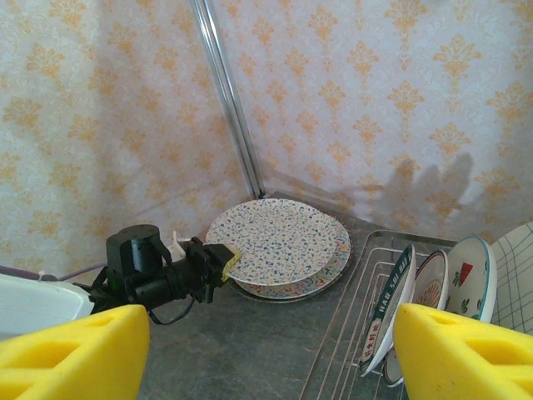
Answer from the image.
[request] To get to the white plate at (513, 249), must the smaller plate at (431, 274) move right or left in the picture?
[reply] right
[request] i'm wondering: would 10 cm forward take the fingertips past the white plate at (513, 249)?
[reply] no
